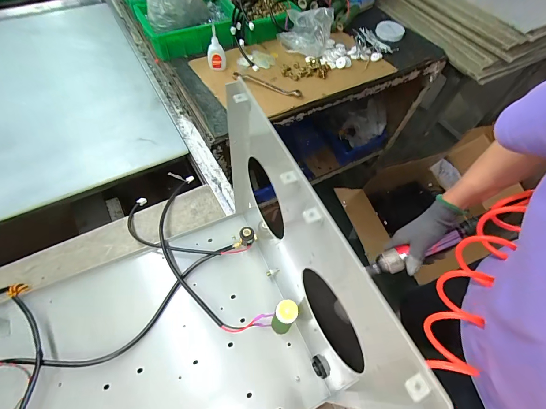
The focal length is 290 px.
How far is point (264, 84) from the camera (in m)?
0.732
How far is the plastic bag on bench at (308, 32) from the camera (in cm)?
81.5
